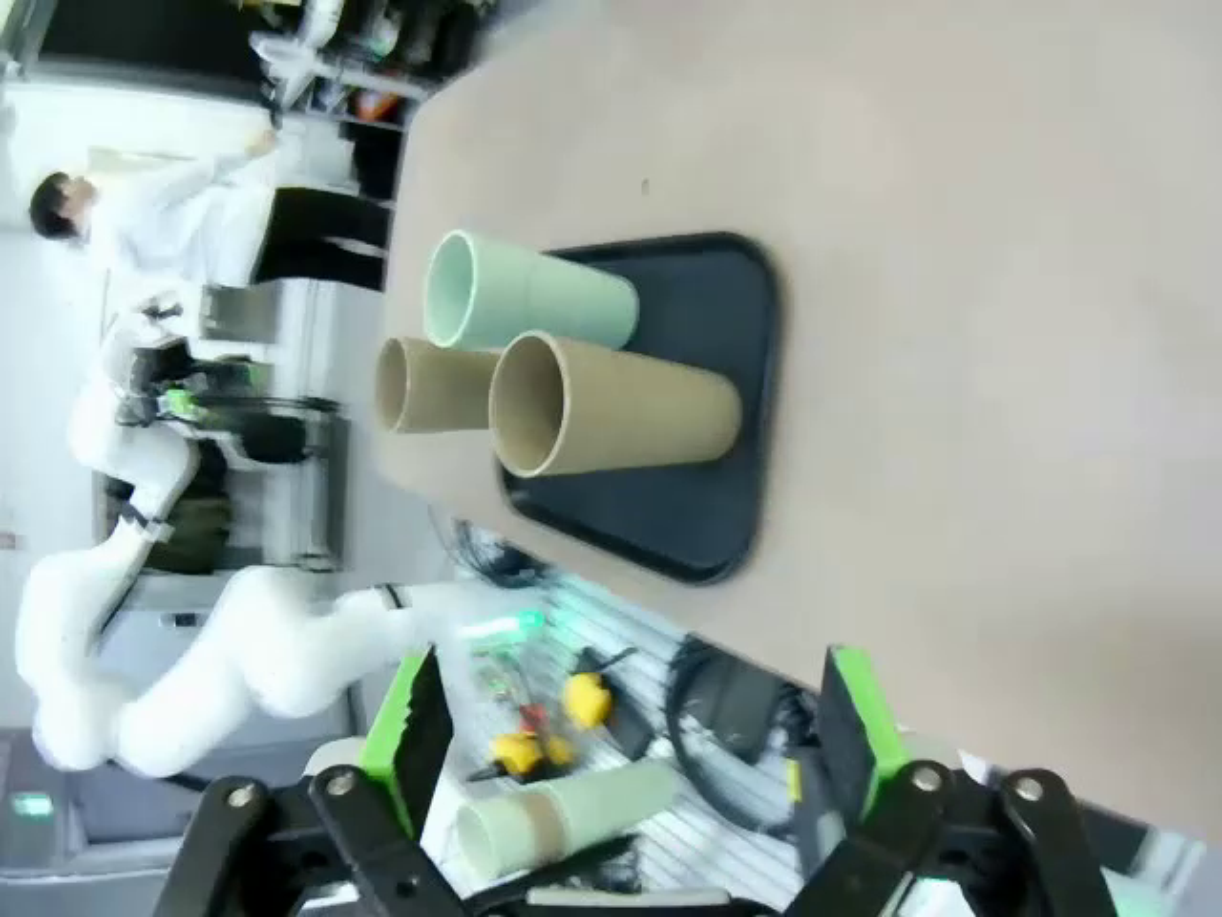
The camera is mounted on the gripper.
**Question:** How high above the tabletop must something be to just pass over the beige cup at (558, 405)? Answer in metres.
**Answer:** 0.160 m

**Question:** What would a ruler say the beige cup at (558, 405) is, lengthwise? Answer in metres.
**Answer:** 0.168 m

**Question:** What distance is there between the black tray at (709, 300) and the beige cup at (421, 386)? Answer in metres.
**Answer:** 0.243 m

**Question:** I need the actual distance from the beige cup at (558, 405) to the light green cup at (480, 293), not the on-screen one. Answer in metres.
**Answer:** 0.096 m

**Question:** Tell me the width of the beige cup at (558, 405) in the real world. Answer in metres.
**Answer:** 0.074 m

